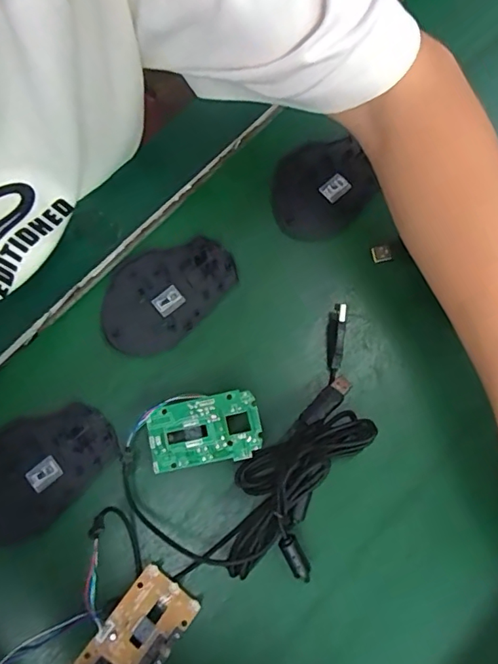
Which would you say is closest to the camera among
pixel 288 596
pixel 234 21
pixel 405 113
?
pixel 234 21

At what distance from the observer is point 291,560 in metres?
0.314

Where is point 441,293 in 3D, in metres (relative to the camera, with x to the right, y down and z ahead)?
(0.123, -0.025, 0.314)

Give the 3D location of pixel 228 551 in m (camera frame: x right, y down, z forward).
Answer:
(-0.014, 0.149, 0.335)

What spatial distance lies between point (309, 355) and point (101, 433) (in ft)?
0.528

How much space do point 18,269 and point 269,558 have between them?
26.1cm

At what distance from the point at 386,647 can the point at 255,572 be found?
9.3cm

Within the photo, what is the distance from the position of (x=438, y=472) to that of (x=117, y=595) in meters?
0.230

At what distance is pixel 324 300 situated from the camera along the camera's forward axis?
14.83 inches

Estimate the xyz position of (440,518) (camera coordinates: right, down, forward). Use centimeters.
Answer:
(12.8, 12.4, 32.8)

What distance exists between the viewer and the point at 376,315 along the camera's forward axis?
1.225 feet

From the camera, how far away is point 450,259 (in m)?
0.299

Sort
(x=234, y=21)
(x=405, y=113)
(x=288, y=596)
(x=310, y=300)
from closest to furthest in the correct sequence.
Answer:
1. (x=234, y=21)
2. (x=405, y=113)
3. (x=288, y=596)
4. (x=310, y=300)

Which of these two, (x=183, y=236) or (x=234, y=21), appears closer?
(x=234, y=21)

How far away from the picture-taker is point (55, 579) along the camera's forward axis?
35.7cm

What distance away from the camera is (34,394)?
361 mm

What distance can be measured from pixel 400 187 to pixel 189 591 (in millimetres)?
297

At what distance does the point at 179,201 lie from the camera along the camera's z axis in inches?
15.90

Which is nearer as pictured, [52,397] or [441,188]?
[441,188]

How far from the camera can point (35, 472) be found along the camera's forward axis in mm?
346

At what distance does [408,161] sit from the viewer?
297 millimetres

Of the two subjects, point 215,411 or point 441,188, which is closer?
point 441,188

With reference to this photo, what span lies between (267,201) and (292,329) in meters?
0.106
